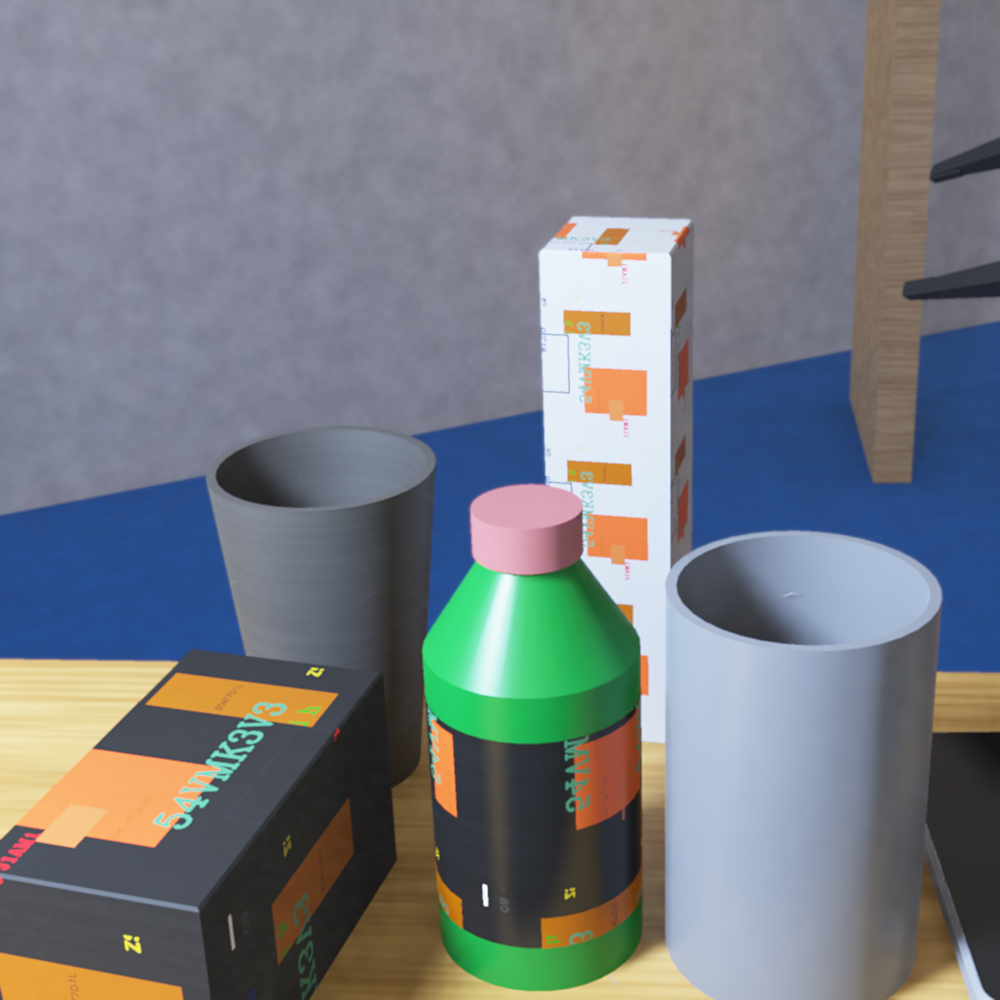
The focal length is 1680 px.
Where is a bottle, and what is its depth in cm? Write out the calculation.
Position in the image: (535, 754)
Opposite edges: (428, 740), (641, 736)
Size in pixels = √((641 − 428)² + (740 − 736)²) = 213 px
True size ≈ 5.9 cm
Depth = focal length × true size / size in pixels = 1680 × 5.9 / 213 = 46.5 cm
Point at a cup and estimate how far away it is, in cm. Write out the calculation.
Position in the image: (334, 558)
Opposite edges: (233, 599), (427, 609)
Size in pixels = √((427 − 233)² + (609 − 599)²) = 194 px
True size ≈ 6.4 cm
Depth = focal length × true size / size in pixels = 1680 × 6.4 / 194 = 55.4 cm
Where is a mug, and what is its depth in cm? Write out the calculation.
Position in the image: (797, 764)
Opposite edges: (665, 765), (929, 765)
Size in pixels = 929 − 665 = 264 px
True size ≈ 7.0 cm
Depth = focal length × true size / size in pixels = 1680 × 7.0 / 264 = 44.5 cm
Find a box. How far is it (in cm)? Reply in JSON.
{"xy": [624, 411], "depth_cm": 54.8}
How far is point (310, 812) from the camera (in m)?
0.462
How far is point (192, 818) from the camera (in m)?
0.438
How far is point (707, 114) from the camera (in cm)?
334.6
